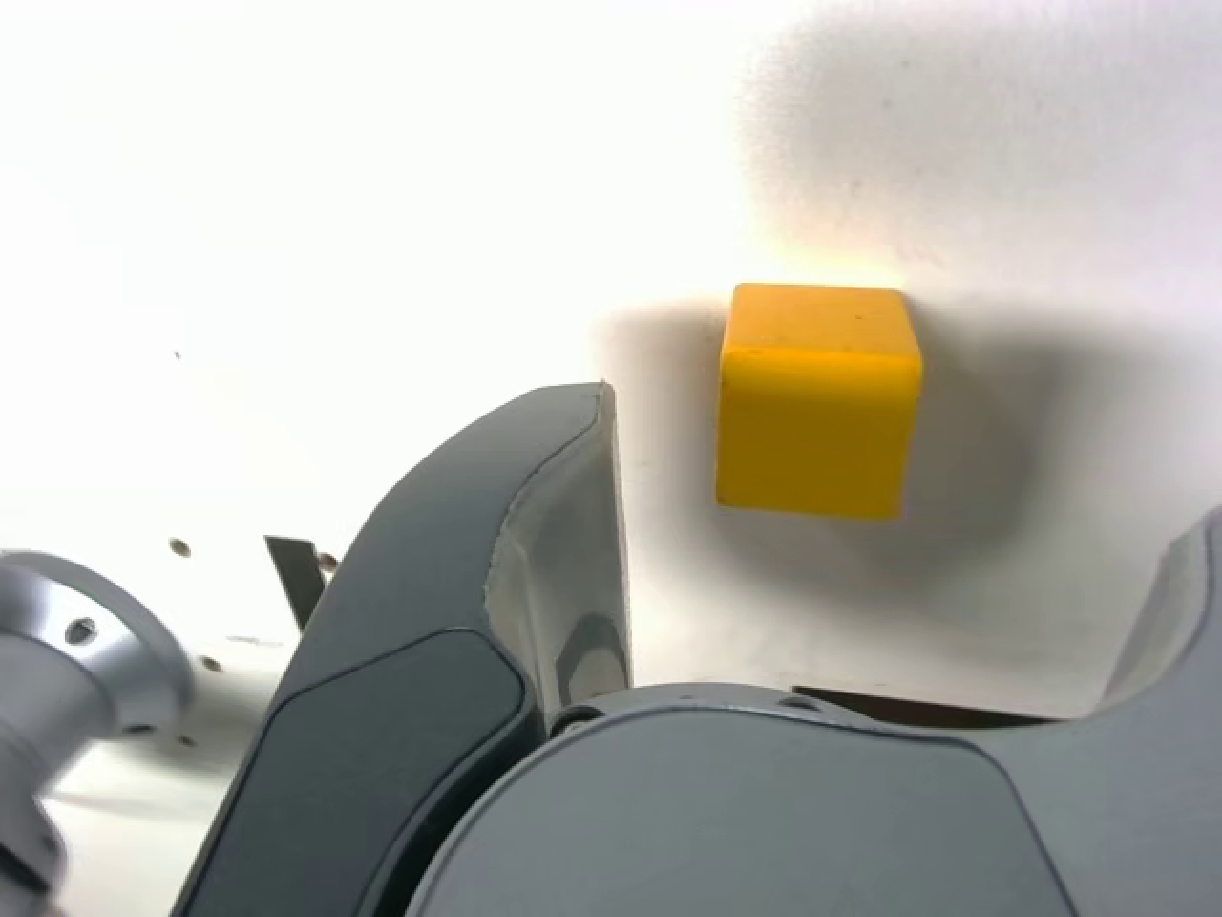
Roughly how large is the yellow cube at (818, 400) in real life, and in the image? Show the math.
Real span ≈ 5.5 cm
Edges: (810, 512), (827, 285)
Span in the image = √((827 − 810)² + (512 − 285)²) = 228 px
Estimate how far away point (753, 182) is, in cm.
17.2
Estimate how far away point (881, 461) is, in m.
0.157
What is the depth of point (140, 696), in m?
0.316
